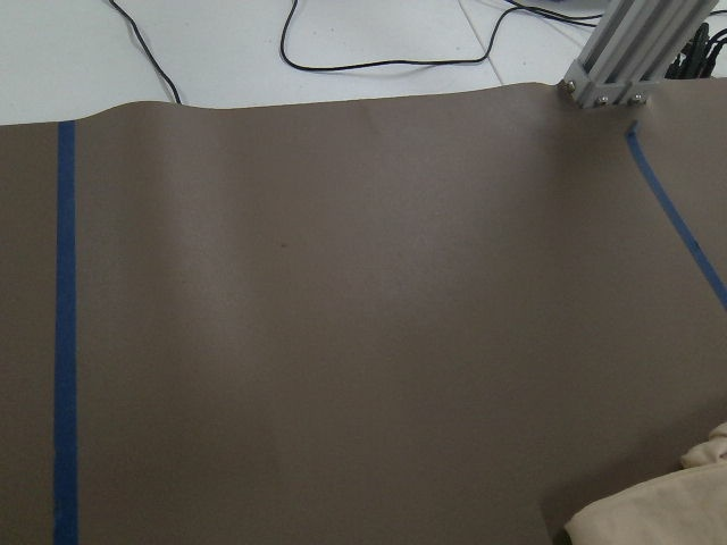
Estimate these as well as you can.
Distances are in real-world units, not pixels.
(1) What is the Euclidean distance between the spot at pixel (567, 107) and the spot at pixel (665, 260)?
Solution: 14.4 cm.
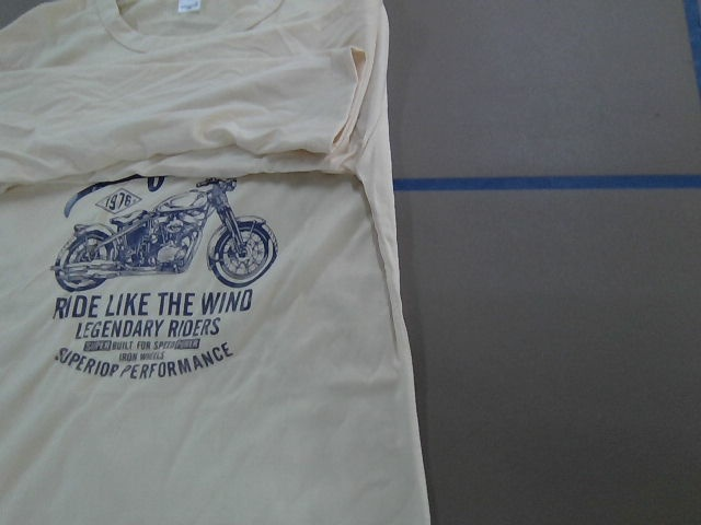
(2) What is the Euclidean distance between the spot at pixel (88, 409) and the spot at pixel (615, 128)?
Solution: 40.6 cm.
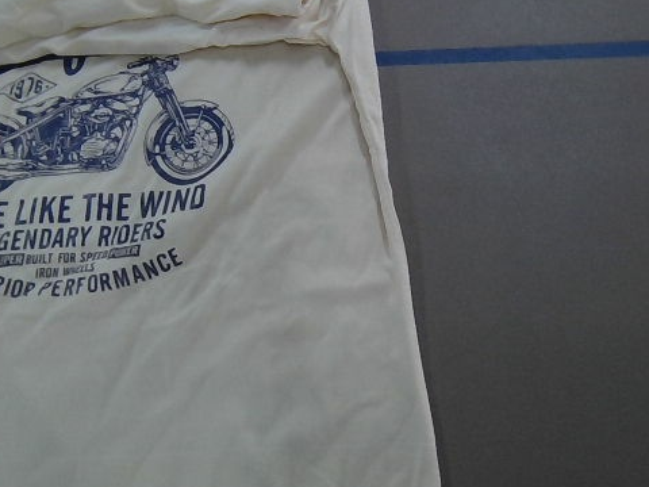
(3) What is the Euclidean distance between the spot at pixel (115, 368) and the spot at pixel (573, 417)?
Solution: 22.5 cm.
